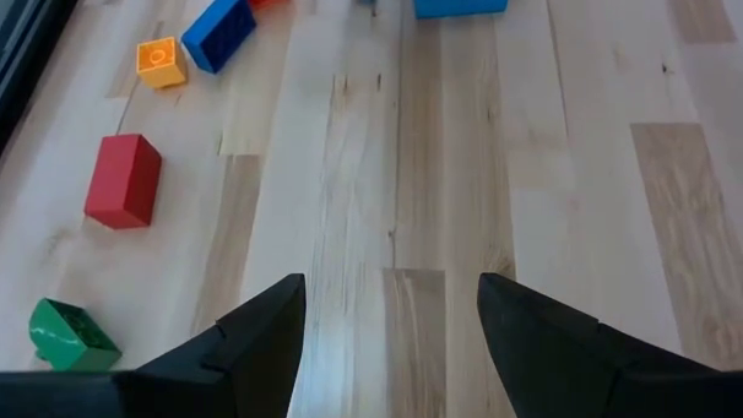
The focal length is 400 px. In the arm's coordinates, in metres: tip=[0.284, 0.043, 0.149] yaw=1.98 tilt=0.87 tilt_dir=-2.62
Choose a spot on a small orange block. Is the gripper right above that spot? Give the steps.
Small orange block: at (160, 60)
Where the gripper would land: (405, 374)
Gap right in the image ~ -0.183 m
Gap up in the image ~ 0.239 m
Image right, in the arm's axes = (cos(yaw), sin(yaw)) = (cos(1.98), sin(1.98)) = (-0.398, 0.917)
Image up, in the arm's axes = (-sin(yaw), cos(yaw)) = (-0.917, -0.398)
Move = gap right * image right + gap up * image up = -0.183 * (-0.398, 0.917) + 0.239 * (-0.917, -0.398) = (-0.146, -0.263) m
Target = tip + move = (0.284, 0.043) + (-0.146, -0.263) = (0.138, -0.220) m
Length of the move = sqrt((-0.146)**2 + (-0.263)**2) = 0.301 m
Lined up (within 0.02 m)? 0.301 >= 0.02, so no
